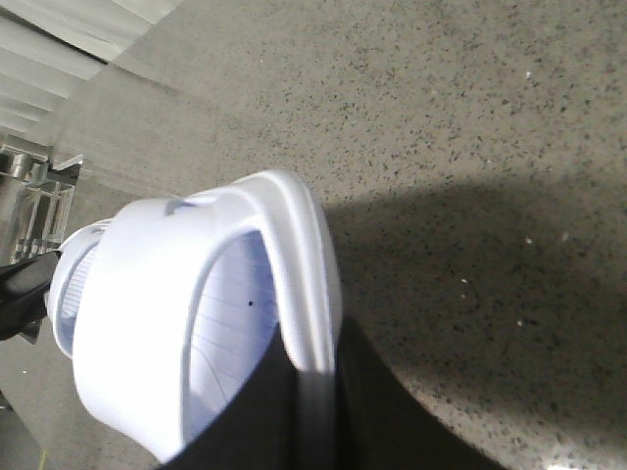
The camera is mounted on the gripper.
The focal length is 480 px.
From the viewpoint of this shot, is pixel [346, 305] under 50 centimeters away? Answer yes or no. Yes
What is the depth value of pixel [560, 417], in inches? 7.7
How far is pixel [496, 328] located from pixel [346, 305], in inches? 3.9
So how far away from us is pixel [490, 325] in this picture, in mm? 226
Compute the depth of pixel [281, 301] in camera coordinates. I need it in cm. 10.0
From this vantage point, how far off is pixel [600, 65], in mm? 221
